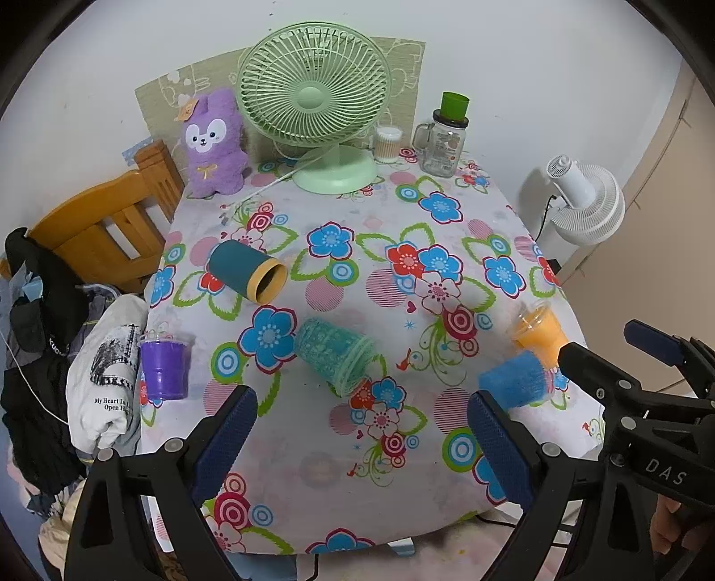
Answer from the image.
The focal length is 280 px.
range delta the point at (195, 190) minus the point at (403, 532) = 9 in.
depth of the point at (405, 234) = 17 in.
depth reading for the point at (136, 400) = 16 in.
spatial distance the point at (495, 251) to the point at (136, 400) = 30 in.
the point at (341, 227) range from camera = 17 in.
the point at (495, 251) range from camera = 17 in.
